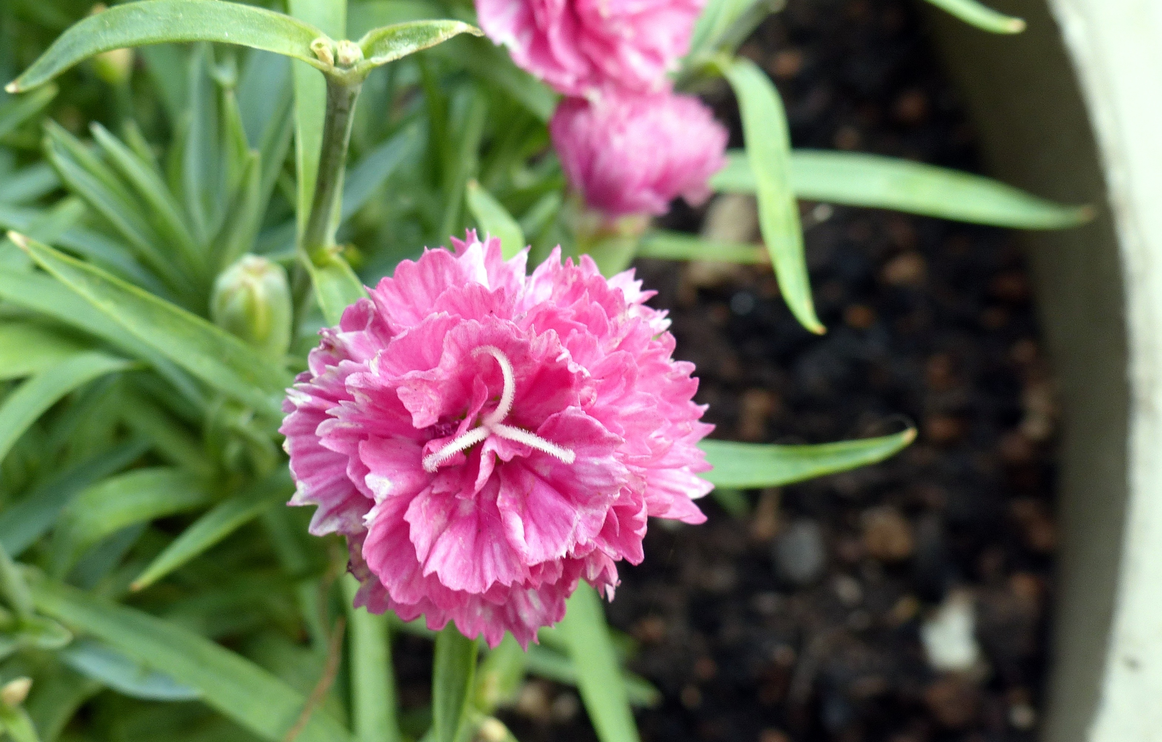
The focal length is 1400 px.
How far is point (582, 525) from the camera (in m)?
0.11
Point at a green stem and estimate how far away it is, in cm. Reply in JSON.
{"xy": [325, 189], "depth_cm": 12.9}
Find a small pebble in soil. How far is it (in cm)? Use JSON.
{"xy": [952, 635], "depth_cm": 21.6}
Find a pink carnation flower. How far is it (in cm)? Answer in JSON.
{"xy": [494, 438], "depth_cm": 11.6}
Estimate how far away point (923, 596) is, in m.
0.22
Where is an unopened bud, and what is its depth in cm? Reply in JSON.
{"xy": [255, 303], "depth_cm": 14.1}
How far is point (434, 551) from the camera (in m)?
0.11
